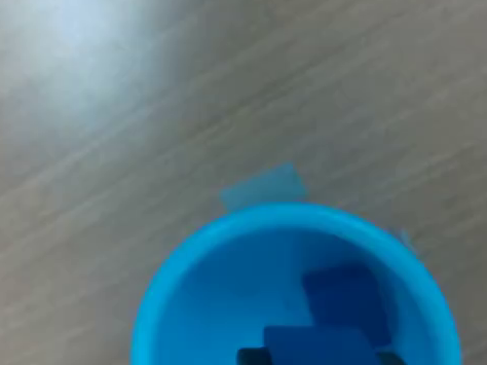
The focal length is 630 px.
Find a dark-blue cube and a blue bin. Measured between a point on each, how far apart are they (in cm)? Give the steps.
Dark-blue cube: at (343, 292), depth ~ 24.5 cm
Blue bin: at (229, 282), depth ~ 26.1 cm
Gap across the image ~ 4.3 cm
Depth gap = 26.1 - 24.5 = 1.6 cm
Straight-line distance = sqrt(gap across the image**2 + depth gap**2) = sqrt(4.3**2 + 1.6**2) = 4.6 cm
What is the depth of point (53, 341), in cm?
27.7
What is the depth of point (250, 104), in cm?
26.1
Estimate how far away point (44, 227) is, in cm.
27.4
